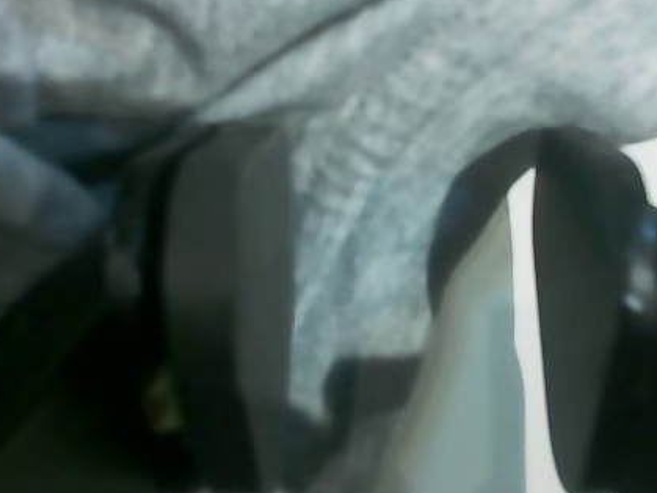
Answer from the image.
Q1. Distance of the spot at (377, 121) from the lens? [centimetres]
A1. About 11.5cm from the camera.

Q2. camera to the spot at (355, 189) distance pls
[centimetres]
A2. Somewhere near 11.5cm.

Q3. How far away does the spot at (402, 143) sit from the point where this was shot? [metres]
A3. Roughly 0.115m from the viewpoint.

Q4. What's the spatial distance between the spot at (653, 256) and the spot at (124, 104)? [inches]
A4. Around 2.6in, point to point.

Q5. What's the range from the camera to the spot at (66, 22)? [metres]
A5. 0.107m.

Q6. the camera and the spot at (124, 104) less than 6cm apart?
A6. nope

